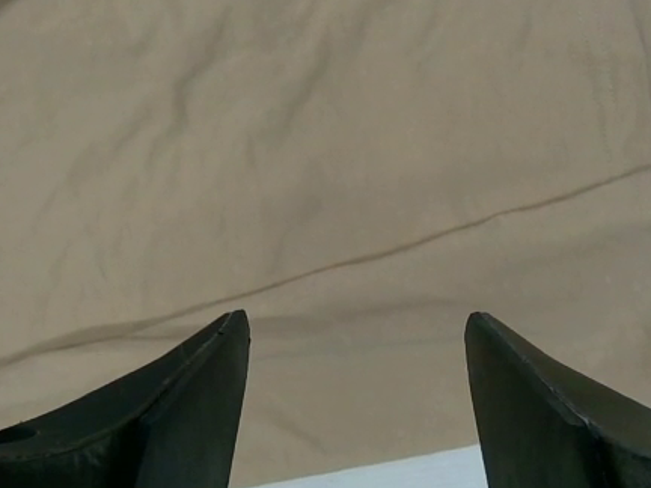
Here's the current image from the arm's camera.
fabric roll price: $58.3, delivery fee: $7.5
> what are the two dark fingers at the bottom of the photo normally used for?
gripping and picking things up
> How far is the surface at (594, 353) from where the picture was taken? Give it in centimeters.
27.6 cm
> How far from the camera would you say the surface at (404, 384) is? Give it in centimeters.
29.1 cm
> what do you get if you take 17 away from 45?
45 minus 17 is 28.
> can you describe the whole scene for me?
a wrinkled tan or beige cloth fills most of the view, with a long crease or fold line running diagonally across it. two dark gripper fingers reach in from the bottom corners, spread apart. a bit of a pale, whitish surface shows at the bottom edge.
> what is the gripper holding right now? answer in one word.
nothing
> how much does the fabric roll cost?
the fabric roll costs $58.3.
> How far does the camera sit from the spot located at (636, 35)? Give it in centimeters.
24.8 cm
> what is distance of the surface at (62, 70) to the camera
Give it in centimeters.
28.3 cm
